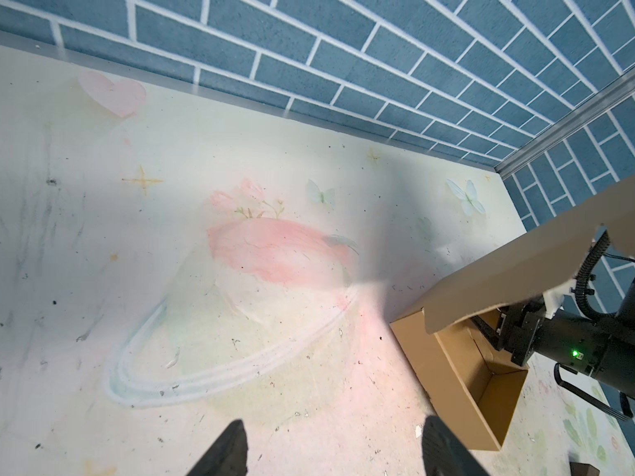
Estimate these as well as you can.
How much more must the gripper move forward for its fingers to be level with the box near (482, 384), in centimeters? 21 cm.
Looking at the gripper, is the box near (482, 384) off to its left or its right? Right.
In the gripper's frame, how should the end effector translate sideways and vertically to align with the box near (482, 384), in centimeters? Right by 21 cm and down by 23 cm.
